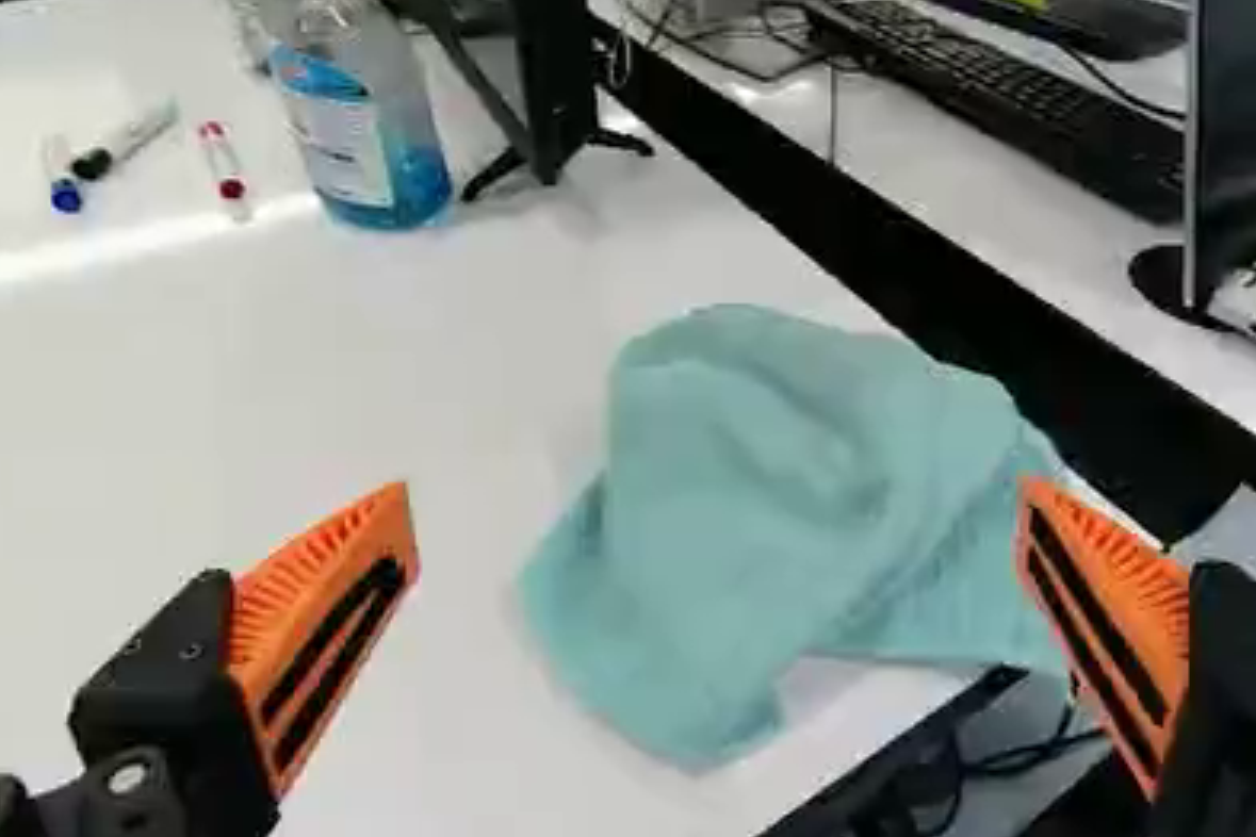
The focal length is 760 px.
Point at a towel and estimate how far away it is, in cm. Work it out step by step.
Location: (800, 493)
Opposite edges: (522, 589), (1042, 444)
Span in the image = √((1042 − 522)² + (589 − 444)²) = 540 px
Real span ≈ 23.0 cm
Distance from the camera = focal length × real span ÷ span in the image = 760 × 23.0 ÷ 540 = 32.4 cm
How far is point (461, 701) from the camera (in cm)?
28.4
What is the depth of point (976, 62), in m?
0.69
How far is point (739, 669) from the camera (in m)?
0.28
